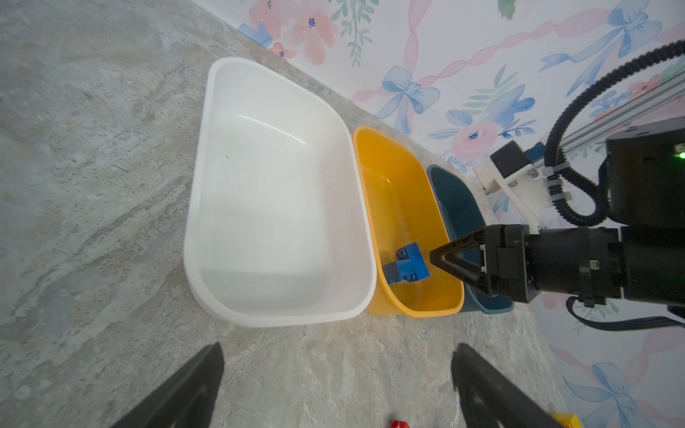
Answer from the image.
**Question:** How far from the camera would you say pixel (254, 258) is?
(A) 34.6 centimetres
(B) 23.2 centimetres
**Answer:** (B)

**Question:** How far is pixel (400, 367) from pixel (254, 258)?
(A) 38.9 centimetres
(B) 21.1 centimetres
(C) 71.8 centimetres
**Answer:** (B)

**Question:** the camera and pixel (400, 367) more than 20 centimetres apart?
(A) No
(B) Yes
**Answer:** (B)

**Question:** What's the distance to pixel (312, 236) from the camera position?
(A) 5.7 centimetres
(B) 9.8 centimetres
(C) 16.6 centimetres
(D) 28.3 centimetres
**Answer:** (D)

